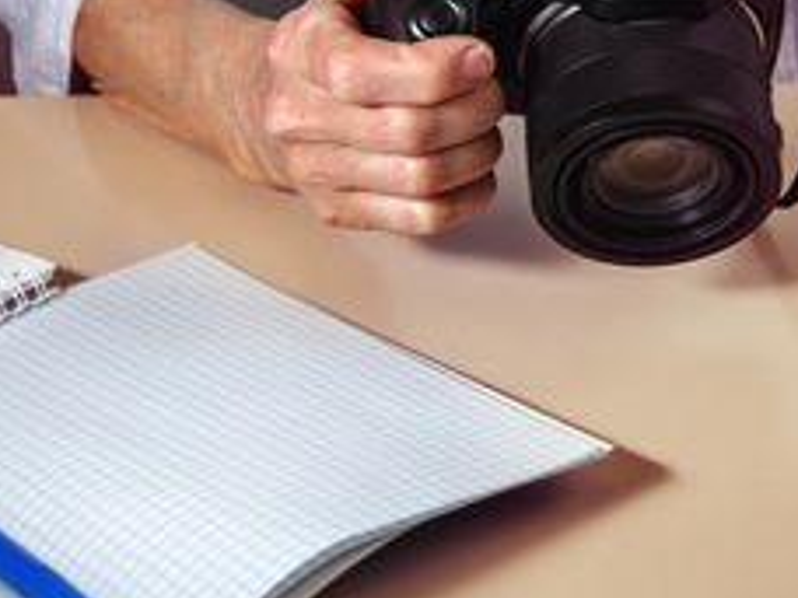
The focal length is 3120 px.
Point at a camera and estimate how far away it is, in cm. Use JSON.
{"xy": [621, 29], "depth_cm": 97.4}
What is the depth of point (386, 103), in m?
1.028
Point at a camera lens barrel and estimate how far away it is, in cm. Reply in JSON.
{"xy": [652, 138], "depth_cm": 96.9}
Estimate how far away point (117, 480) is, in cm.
93.2
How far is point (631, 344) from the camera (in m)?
1.015
